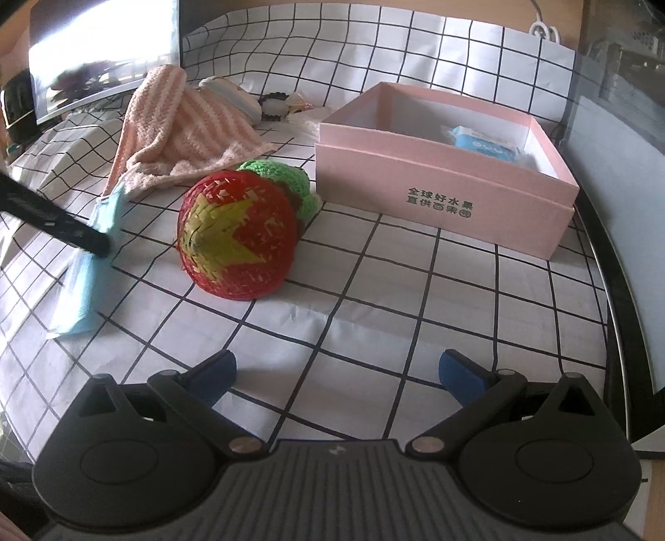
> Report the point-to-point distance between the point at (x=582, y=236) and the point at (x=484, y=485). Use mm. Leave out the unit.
290
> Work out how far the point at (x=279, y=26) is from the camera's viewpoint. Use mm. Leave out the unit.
373
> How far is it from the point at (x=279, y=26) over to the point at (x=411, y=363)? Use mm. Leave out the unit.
522
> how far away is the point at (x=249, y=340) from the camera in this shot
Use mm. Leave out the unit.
162
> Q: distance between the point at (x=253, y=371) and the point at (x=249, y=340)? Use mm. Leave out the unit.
20
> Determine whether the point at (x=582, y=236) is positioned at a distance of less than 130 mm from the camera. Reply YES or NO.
NO
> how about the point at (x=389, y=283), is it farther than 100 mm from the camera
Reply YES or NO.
YES
